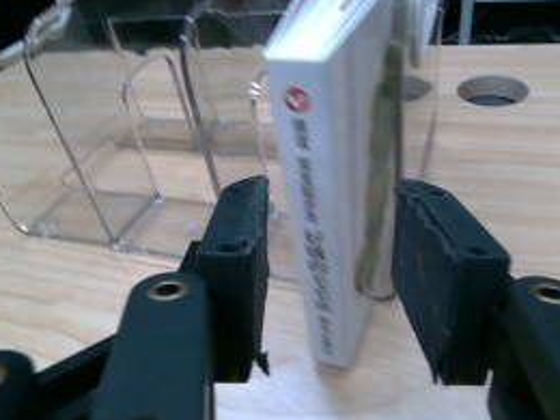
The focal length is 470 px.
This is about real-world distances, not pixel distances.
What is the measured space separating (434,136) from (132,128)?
7.54 inches

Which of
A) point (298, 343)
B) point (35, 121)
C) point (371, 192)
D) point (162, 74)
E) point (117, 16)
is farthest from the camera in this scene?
point (162, 74)

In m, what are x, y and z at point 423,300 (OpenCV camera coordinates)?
(0.027, 0.017, 0.088)

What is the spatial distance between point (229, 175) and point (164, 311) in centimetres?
14.6

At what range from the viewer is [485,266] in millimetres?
73

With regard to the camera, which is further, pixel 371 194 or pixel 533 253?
pixel 533 253

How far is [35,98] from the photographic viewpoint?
0.298 metres

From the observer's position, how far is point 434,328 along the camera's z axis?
0.274 ft

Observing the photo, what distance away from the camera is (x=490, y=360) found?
0.077m

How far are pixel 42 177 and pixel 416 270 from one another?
0.942 ft

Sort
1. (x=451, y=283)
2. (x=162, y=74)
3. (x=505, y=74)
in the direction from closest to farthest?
(x=451, y=283), (x=505, y=74), (x=162, y=74)

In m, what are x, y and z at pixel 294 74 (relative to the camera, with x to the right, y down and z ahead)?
(0.004, -0.034, 0.118)

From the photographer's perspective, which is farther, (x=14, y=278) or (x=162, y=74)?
(x=162, y=74)

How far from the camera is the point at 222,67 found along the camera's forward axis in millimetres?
200

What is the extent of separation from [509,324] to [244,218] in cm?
4.7

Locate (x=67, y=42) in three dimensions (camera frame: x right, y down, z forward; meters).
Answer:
(-0.100, -0.080, 0.222)

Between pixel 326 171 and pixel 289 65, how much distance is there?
3.1 centimetres

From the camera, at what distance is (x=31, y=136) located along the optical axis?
298 mm

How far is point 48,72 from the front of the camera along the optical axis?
212 millimetres

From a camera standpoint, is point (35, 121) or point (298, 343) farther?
point (35, 121)

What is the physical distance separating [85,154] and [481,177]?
0.716 ft

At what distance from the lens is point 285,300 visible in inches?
8.90

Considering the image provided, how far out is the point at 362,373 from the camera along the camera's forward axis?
190mm
